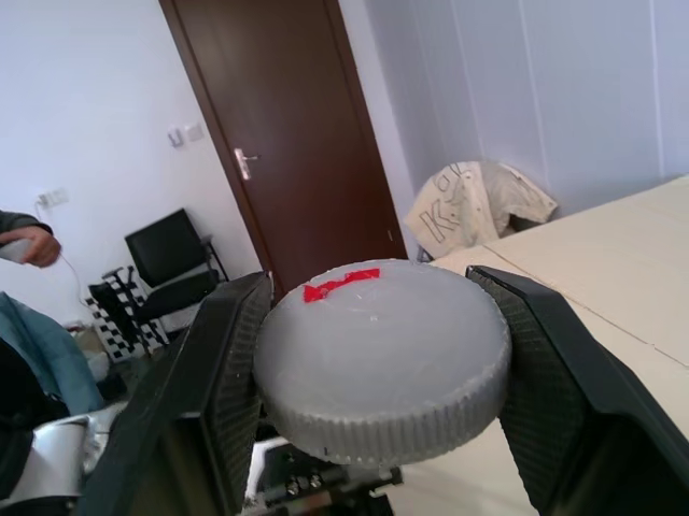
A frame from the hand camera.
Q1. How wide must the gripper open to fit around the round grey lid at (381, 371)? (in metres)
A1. ~0.046 m.

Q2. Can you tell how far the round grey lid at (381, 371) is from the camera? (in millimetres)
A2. ~72 mm.

